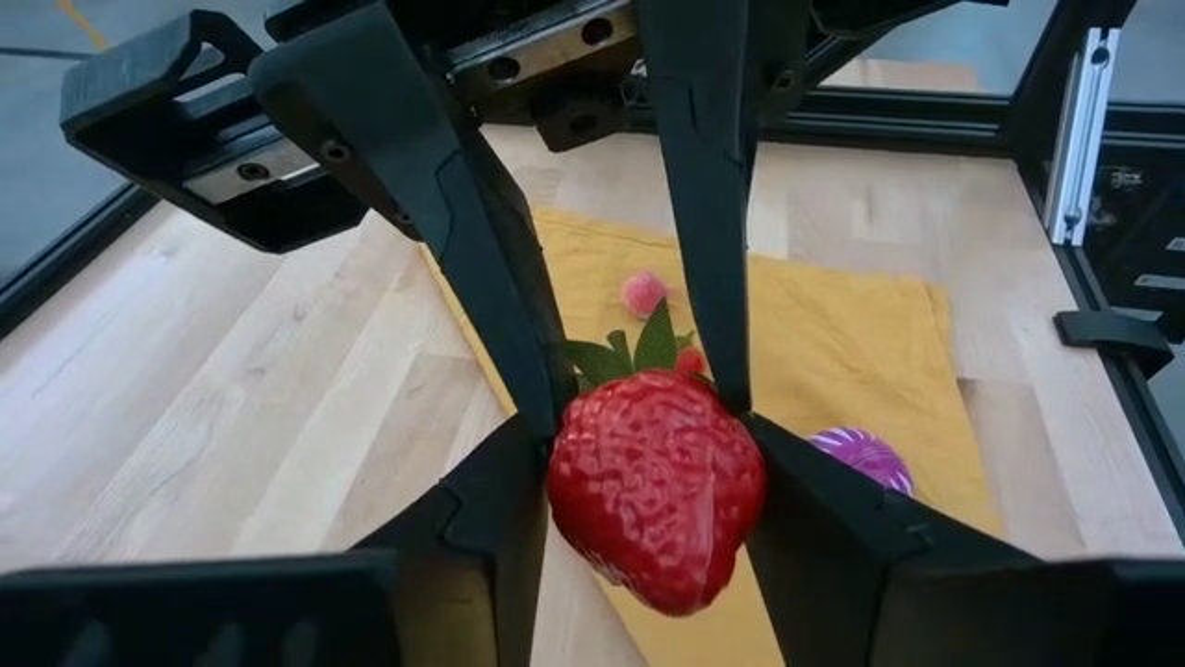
- What would you say the width of the red strawberry at [656, 473] is?
- About 3.1 cm.
- Depth estimate for the red strawberry at [656, 473], please.
- About 8.0 cm.
